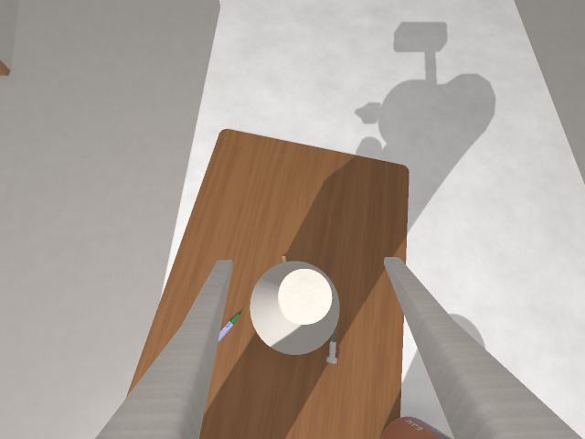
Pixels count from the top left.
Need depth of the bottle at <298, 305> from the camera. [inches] 6.1 inches
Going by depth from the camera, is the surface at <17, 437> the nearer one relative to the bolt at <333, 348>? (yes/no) no
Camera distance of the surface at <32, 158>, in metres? 1.300 metres
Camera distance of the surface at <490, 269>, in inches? 15.7 inches
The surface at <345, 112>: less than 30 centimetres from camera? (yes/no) no
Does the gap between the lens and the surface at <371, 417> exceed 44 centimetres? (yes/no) no
